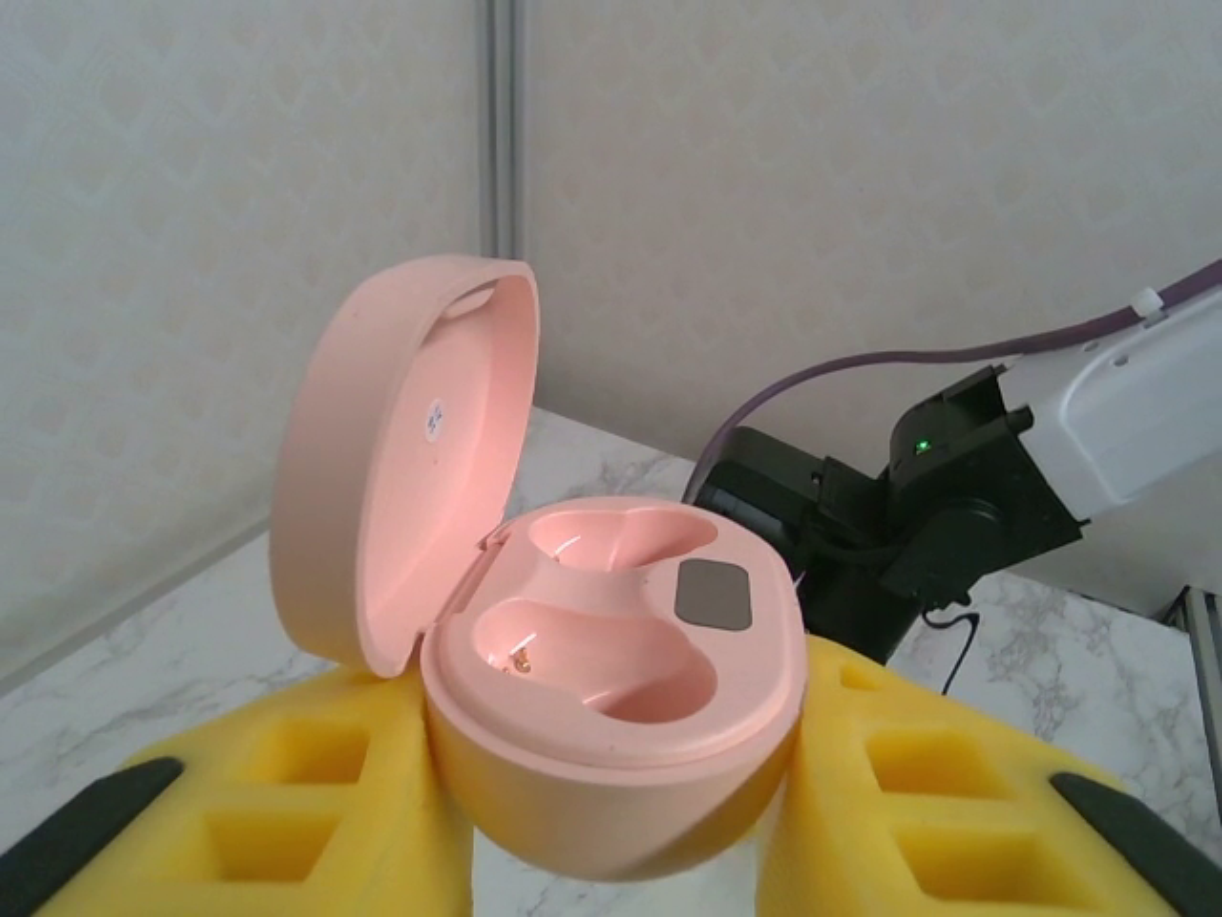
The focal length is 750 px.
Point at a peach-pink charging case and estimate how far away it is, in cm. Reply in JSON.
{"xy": [613, 648], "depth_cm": 8.2}
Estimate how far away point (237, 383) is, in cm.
60.2
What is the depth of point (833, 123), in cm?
63.0
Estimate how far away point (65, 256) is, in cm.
45.3
